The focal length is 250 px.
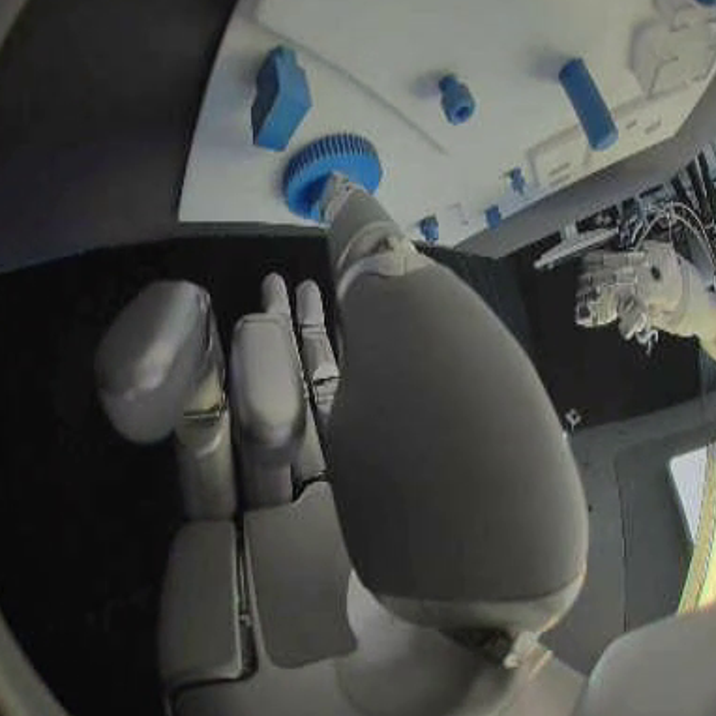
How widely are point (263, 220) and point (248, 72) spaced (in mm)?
101

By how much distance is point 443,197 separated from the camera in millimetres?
209

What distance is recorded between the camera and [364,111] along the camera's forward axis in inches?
3.66

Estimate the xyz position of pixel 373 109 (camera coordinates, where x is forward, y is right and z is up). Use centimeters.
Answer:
(9.3, 0.6, 9.1)

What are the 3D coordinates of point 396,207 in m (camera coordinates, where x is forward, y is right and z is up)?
(0.202, 0.033, 0.105)

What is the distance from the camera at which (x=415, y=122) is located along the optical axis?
0.325 ft

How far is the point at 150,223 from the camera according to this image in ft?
0.383

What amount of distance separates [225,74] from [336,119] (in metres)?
0.053

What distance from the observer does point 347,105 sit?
88 mm

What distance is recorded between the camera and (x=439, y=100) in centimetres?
8.6

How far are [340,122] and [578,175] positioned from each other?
316mm

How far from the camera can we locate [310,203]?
137mm

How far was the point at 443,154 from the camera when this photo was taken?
0.139 meters

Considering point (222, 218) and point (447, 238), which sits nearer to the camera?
point (222, 218)

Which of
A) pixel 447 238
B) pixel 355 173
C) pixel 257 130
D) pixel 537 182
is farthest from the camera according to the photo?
pixel 447 238

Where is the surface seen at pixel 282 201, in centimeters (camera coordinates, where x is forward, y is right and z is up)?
(14.7, -5.0, 8.0)

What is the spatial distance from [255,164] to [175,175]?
0.044 meters

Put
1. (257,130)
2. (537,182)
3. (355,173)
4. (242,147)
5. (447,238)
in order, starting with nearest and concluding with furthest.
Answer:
(257,130) → (242,147) → (355,173) → (537,182) → (447,238)

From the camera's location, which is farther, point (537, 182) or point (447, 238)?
point (447, 238)

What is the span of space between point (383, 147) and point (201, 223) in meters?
0.123

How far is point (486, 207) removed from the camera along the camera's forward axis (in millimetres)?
258

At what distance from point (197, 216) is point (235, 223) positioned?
3.0 cm

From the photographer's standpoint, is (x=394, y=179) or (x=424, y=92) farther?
(x=394, y=179)
